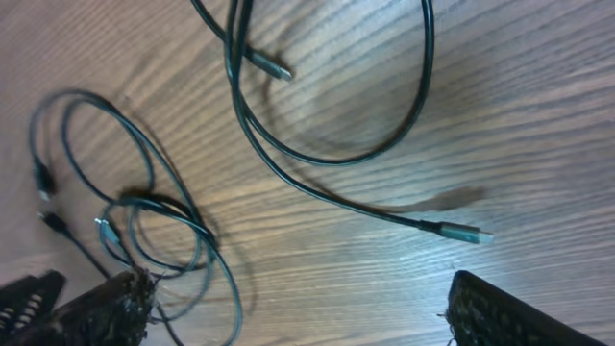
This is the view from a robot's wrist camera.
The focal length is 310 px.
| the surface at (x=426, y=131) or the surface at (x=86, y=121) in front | the surface at (x=426, y=131) |
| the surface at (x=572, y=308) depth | 205 millimetres |
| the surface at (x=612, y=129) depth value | 162 millimetres |
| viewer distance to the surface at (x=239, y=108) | 208 millimetres |
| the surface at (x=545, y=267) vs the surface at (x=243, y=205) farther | the surface at (x=243, y=205) |
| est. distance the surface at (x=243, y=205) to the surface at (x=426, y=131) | 153 millimetres |
